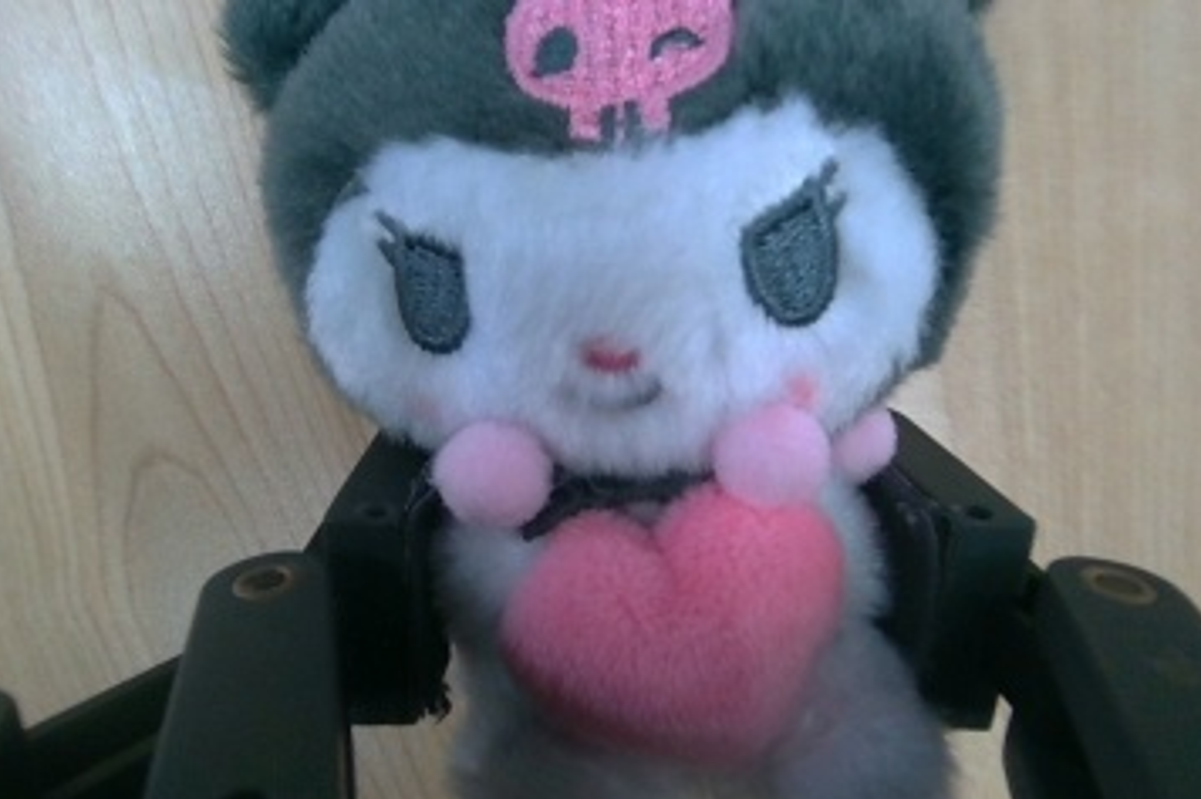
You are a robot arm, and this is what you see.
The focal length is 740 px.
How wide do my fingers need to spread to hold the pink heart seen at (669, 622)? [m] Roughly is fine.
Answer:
0.03 m.
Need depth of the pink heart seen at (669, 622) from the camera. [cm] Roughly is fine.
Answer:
6 cm.
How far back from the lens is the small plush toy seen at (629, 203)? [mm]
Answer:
62 mm.
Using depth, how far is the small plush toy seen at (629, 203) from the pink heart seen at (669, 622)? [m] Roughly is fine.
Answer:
0.04 m.
